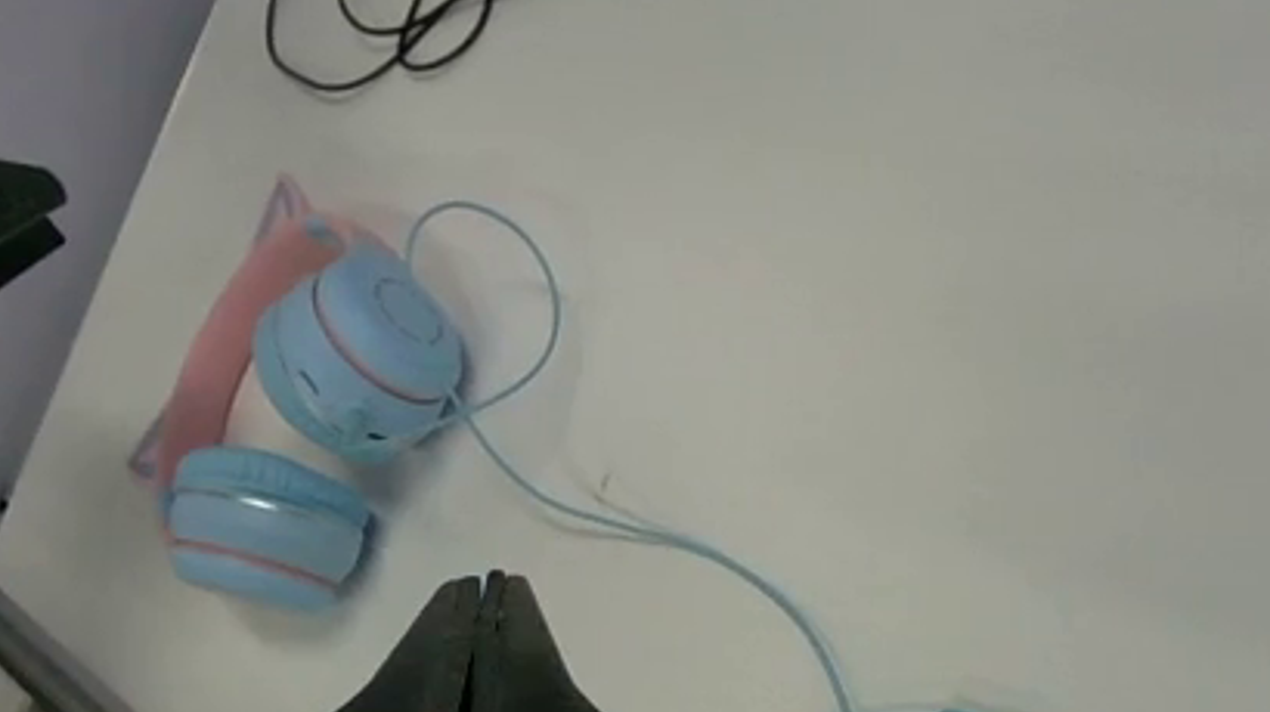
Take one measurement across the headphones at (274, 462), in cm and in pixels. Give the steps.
Real size ≈ 15.1 cm
Edge pixels: (207, 586), (391, 248)
Size in pixels = √((391 − 207)² + (586 − 248)²) = 385 px
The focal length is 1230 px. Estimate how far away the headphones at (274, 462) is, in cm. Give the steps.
Depth = focal length × real size / size in pixels = 1230 × 15.1 / 385 = 48.2 cm
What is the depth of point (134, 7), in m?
0.779
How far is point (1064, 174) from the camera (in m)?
0.363
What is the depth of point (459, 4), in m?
0.582
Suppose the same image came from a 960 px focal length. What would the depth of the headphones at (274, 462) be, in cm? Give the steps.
Depth = focal length × real size / size in pixels = 960 × 15.1 / 385 = 37.7 cm
